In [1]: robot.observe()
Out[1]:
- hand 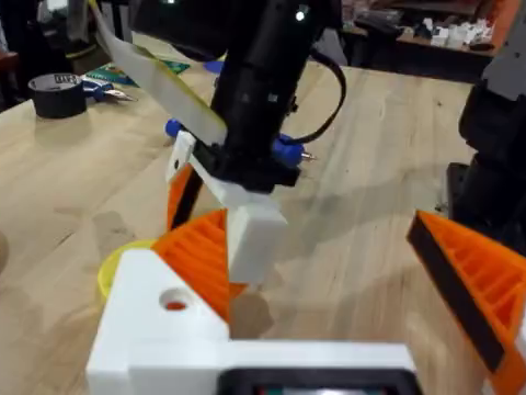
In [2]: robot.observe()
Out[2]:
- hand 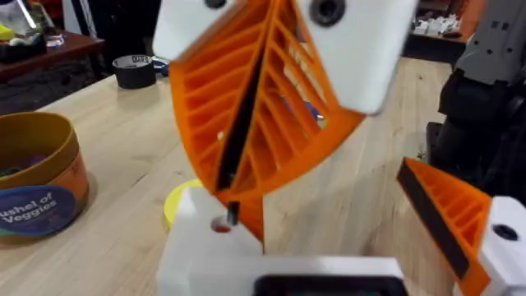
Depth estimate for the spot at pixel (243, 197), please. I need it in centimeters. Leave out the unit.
13.2
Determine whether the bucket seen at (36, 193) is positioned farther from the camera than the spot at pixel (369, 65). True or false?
true
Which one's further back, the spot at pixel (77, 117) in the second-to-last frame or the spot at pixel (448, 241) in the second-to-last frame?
spot at pixel (77, 117) in the second-to-last frame
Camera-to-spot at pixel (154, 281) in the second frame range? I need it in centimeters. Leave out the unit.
30.3
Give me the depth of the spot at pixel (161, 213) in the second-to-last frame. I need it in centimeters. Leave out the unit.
45.7
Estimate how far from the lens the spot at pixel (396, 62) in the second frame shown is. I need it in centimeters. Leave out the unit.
9.8
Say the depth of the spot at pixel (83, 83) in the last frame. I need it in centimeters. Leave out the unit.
295.5
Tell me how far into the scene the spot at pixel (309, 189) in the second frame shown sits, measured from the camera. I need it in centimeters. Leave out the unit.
41.5
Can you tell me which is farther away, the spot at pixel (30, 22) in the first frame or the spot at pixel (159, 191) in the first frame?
spot at pixel (30, 22) in the first frame
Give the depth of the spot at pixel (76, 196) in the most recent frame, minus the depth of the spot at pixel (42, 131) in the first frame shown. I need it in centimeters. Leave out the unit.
-25.1
